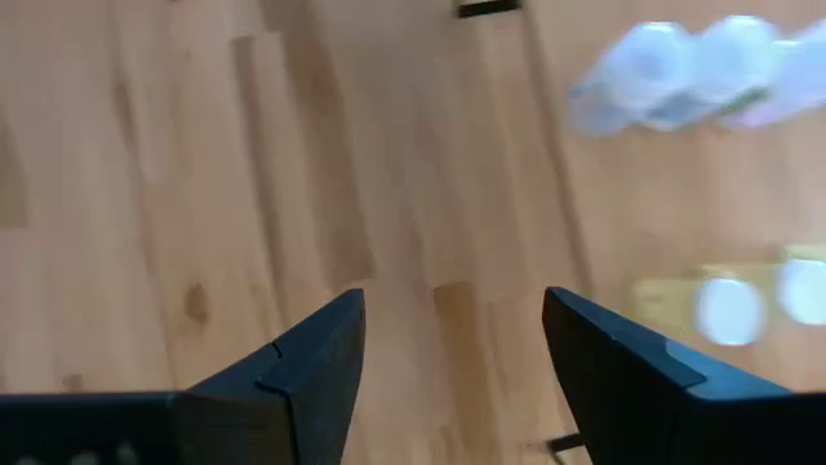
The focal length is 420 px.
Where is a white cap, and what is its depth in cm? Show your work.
Position in the image: (729, 315)
Edge pixels: (730, 279), (730, 345)
Size in pixels = 345 − 279 = 66 px
Physical size ≈ 5.7 cm
Depth = focal length × physical size / size in pixels = 420 × 5.7 / 66 = 36.3 cm
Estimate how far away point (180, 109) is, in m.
0.356
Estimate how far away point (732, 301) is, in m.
0.374
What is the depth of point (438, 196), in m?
0.369
